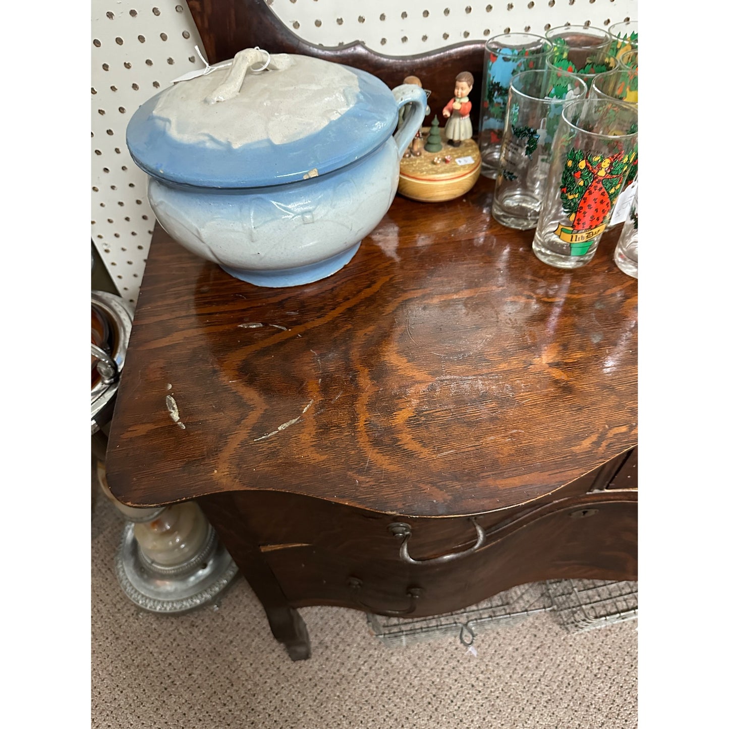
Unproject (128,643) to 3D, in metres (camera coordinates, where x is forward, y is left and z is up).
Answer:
(1.12, 0.50, -0.59)

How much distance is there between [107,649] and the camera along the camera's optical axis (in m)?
1.11

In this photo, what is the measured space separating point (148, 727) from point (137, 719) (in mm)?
29

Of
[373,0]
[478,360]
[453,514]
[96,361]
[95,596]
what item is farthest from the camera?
[95,596]

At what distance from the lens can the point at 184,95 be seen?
1.89 feet

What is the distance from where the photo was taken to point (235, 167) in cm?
52

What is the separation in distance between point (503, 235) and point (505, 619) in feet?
2.74

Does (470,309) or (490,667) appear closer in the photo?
(470,309)

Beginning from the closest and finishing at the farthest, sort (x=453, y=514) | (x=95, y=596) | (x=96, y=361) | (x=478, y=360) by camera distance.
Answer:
(x=453, y=514) < (x=478, y=360) < (x=96, y=361) < (x=95, y=596)

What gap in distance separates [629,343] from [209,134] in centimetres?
50

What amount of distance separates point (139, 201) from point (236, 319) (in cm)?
48

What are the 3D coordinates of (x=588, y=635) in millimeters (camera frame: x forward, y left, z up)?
(1114, -469, -568)

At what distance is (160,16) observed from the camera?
2.48 feet

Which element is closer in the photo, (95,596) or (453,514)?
(453,514)

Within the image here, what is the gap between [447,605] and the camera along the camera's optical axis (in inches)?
35.9

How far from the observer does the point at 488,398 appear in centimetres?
55

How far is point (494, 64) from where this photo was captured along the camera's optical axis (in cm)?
77

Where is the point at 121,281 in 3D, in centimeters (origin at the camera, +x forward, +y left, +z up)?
(113, 51, 18)

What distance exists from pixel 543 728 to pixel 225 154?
111 cm

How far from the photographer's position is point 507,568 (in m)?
0.89

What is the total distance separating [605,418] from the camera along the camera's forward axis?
53 cm

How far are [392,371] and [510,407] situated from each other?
0.13m

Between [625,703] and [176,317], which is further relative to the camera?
[625,703]
